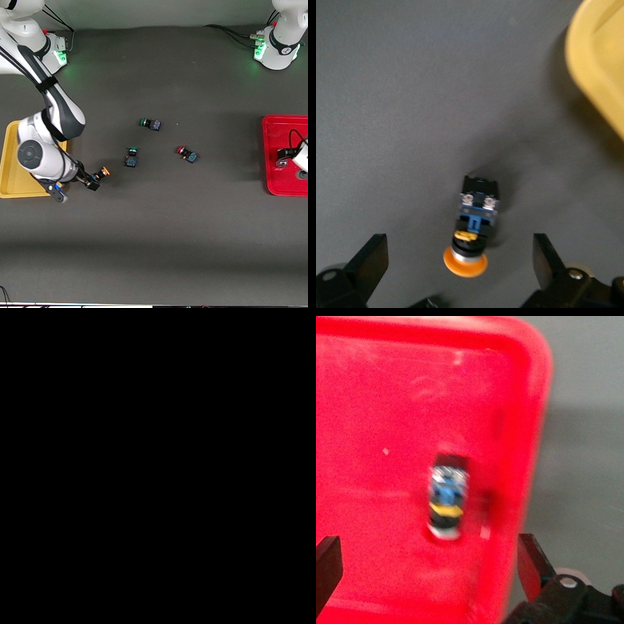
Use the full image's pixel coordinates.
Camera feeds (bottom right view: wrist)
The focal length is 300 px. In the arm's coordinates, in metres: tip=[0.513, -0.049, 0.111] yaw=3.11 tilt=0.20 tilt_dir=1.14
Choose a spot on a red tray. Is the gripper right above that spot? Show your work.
Red tray: at (354, 445)
Where the gripper would land: (444, 492)
Gap right in the picture ≈ -0.085 m
Gap up in the picture ≈ 0.028 m
Picture right, in the arm's axes = (cos(yaw), sin(yaw)) = (cos(3.11), sin(3.11)) = (-1.000, 0.032)
Picture up, in the arm's axes = (-sin(yaw), cos(yaw)) = (-0.032, -1.000)
Move = gap right × picture right + gap up × picture up = -0.085 × (-1.000, 0.032) + 0.028 × (-0.032, -1.000) = (0.084, -0.031) m
New position = tip + move = (0.513, -0.049) + (0.084, -0.031) = (0.597, -0.080) m
Distance to move = √(0.084² + (-0.031)²) = 0.090 m
Lined up (within 0.02 m)? 0.090 ≥ 0.02, so no
